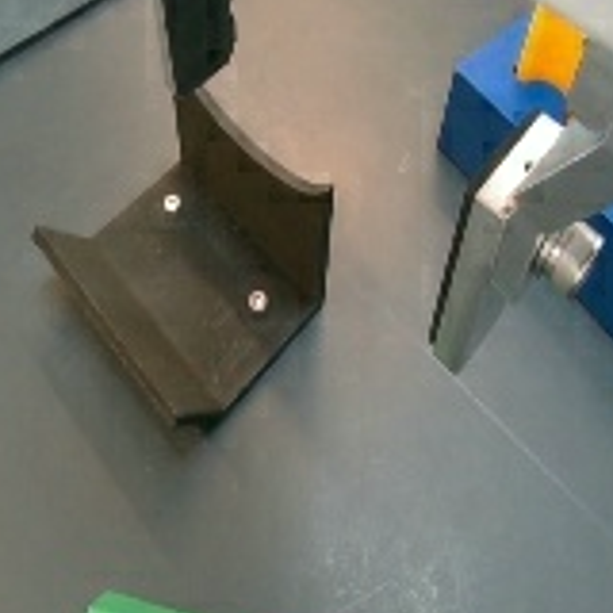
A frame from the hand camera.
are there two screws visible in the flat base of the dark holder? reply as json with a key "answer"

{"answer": "yes"}

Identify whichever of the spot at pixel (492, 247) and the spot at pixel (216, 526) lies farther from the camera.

The spot at pixel (216, 526).

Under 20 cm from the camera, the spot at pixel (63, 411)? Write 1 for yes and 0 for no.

0

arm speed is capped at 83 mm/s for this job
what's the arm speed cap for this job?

83 mm/s

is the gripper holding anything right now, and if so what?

it doesn't look like the gripper is holding anything.

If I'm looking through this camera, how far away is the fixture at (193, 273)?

34.2 cm.

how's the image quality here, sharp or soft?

a bit soft and low-res

